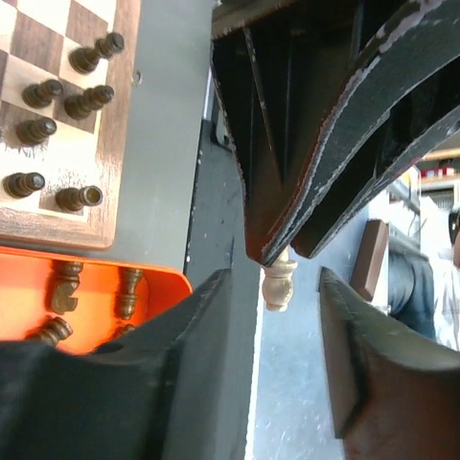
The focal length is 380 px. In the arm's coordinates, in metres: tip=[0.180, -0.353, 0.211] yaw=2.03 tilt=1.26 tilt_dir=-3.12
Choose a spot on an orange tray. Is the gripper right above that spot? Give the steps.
Orange tray: at (5, 282)
Where the gripper would land: (273, 278)
Error right in the image ≈ -0.034 m
Error up in the image ≈ 0.001 m
Image right, in the arm's axes = (cos(yaw), sin(yaw)) = (cos(2.03), sin(2.03)) = (-0.443, 0.896)
Image up, in the arm's axes = (-sin(yaw), cos(yaw)) = (-0.896, -0.443)
Move = error right * image right + error up * image up = -0.034 * (-0.443, 0.896) + 0.001 * (-0.896, -0.443) = (0.014, -0.031) m
Target = tip + move = (0.180, -0.353) + (0.014, -0.031) = (0.194, -0.384) m
Distance to move = sqrt(0.014^2 + (-0.031)^2) = 0.034 m
Lined up (within 0.02 m)? 0.034 >= 0.02, so no
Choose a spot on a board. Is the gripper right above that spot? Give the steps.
Board: at (15, 42)
Where the gripper would land: (273, 278)
Error right in the image ≈ -0.052 m
Error up in the image ≈ 0.150 m
Image right, in the arm's axes = (cos(yaw), sin(yaw)) = (cos(2.03), sin(2.03)) = (-0.443, 0.896)
Image up, in the arm's axes = (-sin(yaw), cos(yaw)) = (-0.896, -0.443)
Move = error right * image right + error up * image up = -0.052 * (-0.443, 0.896) + 0.150 * (-0.896, -0.443) = (-0.111, -0.113) m
Target = tip + move = (0.180, -0.353) + (-0.111, -0.113) = (0.069, -0.466) m
Distance to move = sqrt((-0.111)^2 + (-0.113)^2) = 0.158 m
Lined up (within 0.02 m)? 0.158 >= 0.02, so no
